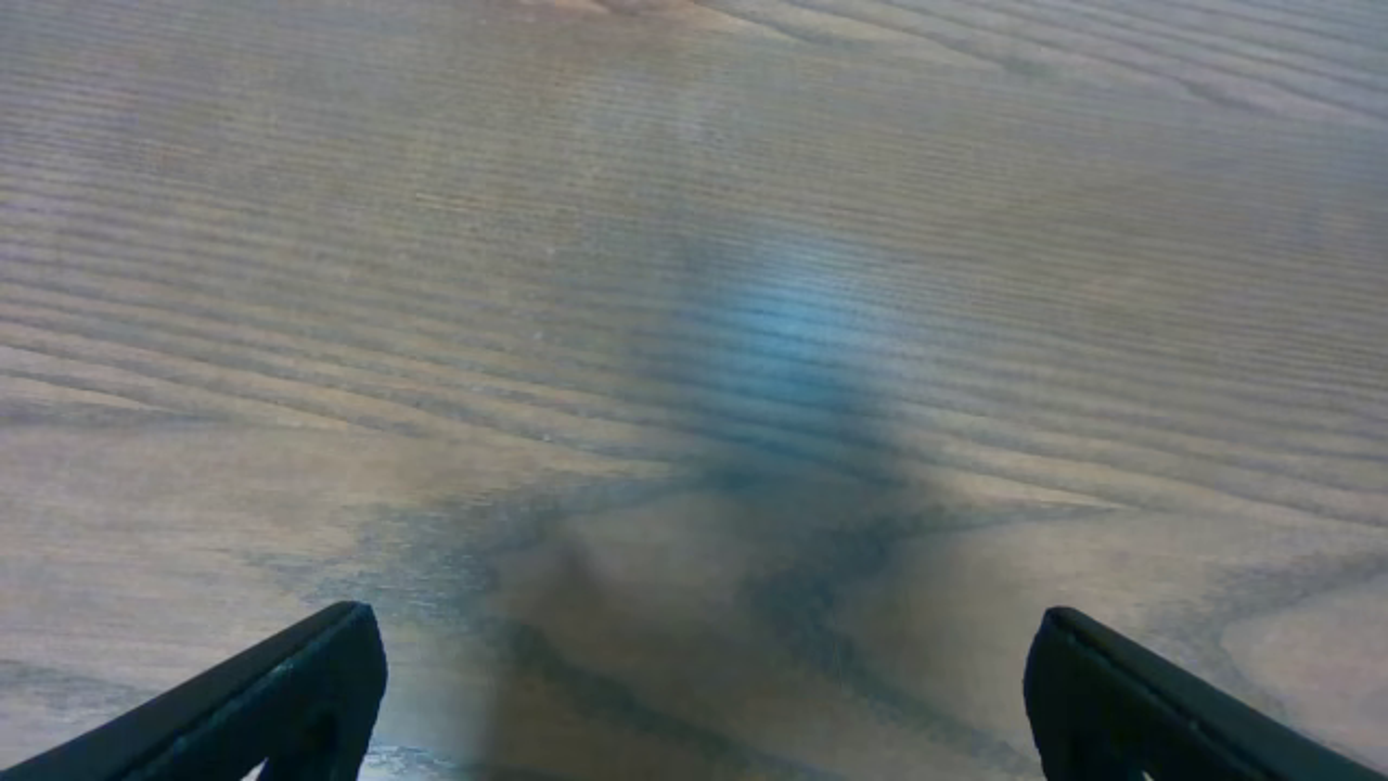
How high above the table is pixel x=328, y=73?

0.0 centimetres

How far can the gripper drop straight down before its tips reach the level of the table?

8.3 centimetres

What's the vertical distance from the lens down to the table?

18.3 centimetres

